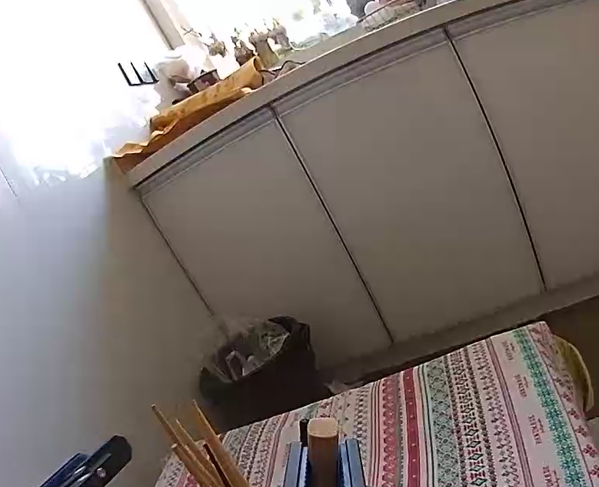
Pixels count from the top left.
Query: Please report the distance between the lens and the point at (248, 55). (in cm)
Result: The point at (248, 55) sits about 154.5 centimeters away.
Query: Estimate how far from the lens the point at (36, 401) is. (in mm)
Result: 656 millimeters.
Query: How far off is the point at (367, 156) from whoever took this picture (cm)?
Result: Its depth is about 101.0 centimeters.
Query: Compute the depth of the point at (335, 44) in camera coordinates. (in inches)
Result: Maybe 55.9 inches.
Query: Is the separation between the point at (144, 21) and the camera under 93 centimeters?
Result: no
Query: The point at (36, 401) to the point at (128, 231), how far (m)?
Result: 0.492 meters
